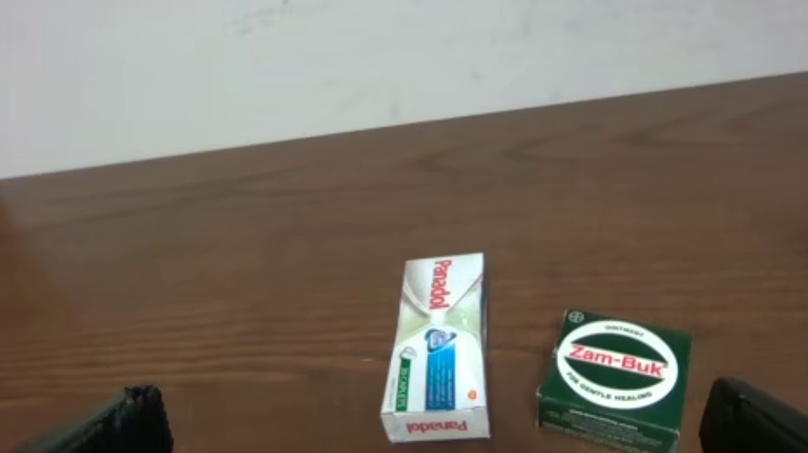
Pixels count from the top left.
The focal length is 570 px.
Find the green Zam-Buk box seen at column 615, row 380 in the image. Is the white Panadol box seen at column 435, row 400 to the right or left of it?
Left
Considering only width, is the green Zam-Buk box seen at column 615, row 380 too wide to pass between fingers opened to 5 in? (Y/N)
N
width of the white Panadol box seen at column 435, row 400 less than 4 in? (Y/N)
Y
